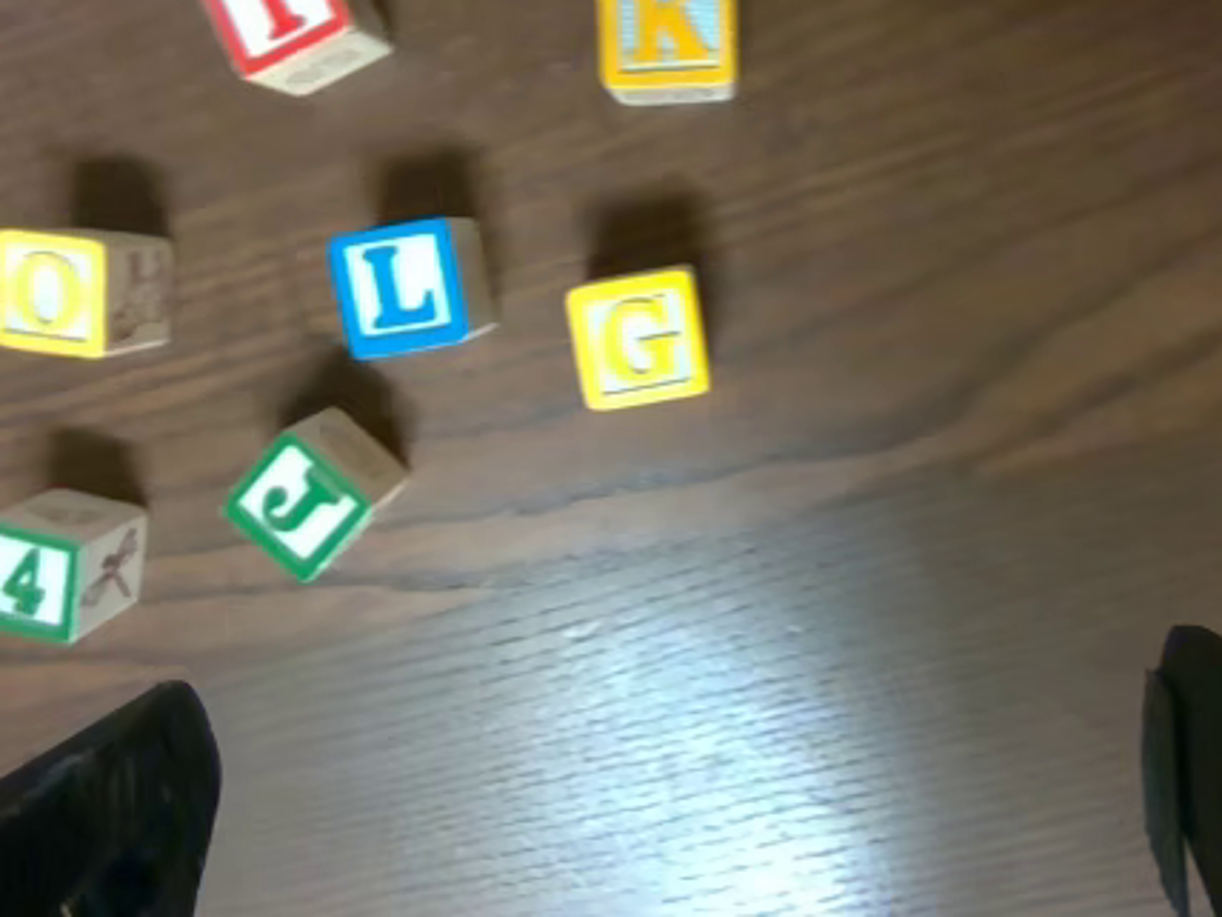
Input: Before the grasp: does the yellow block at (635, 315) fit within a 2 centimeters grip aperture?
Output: No
